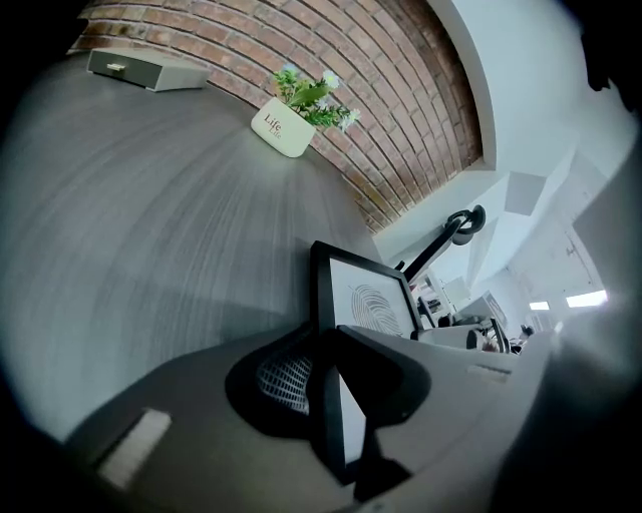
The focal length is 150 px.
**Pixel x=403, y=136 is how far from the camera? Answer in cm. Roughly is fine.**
It's roughly 47 centimeters from the lens.

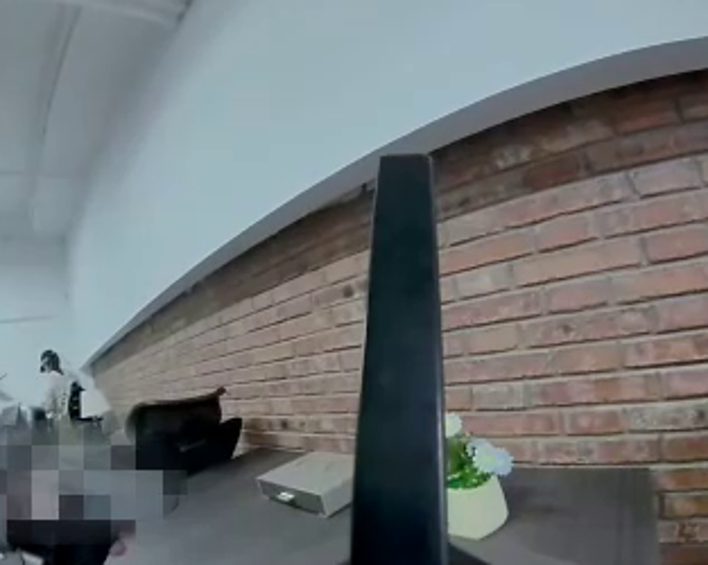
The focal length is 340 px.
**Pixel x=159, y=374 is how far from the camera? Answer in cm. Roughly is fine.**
It's roughly 183 centimeters from the lens.

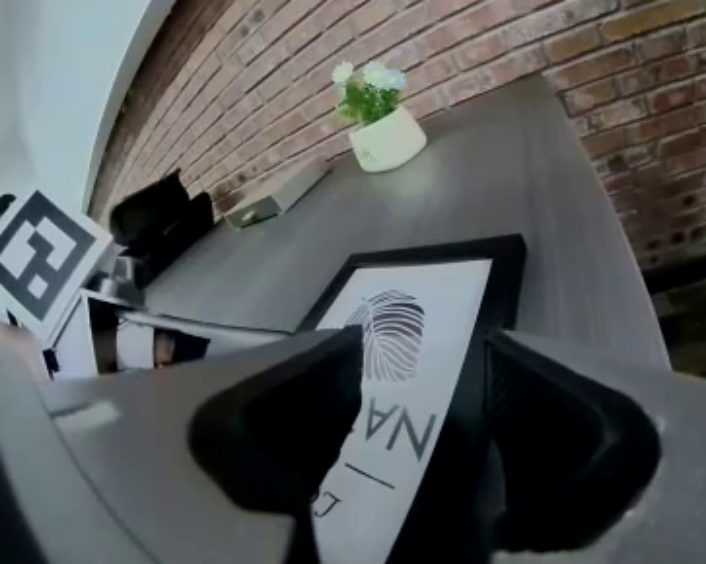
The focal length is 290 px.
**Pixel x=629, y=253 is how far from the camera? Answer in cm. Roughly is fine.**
It's roughly 11 centimeters from the lens.

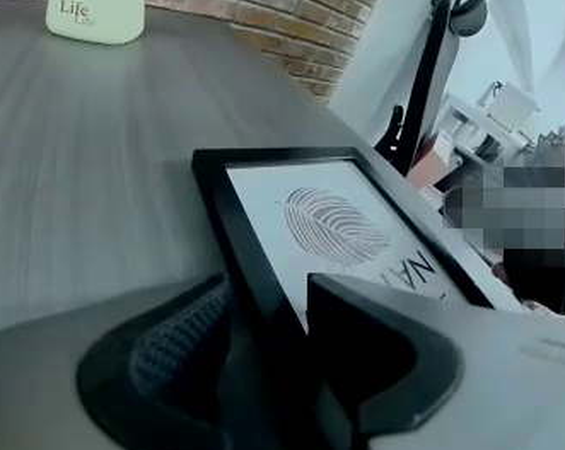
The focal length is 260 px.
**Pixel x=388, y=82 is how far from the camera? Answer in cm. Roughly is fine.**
It's roughly 69 centimeters from the lens.

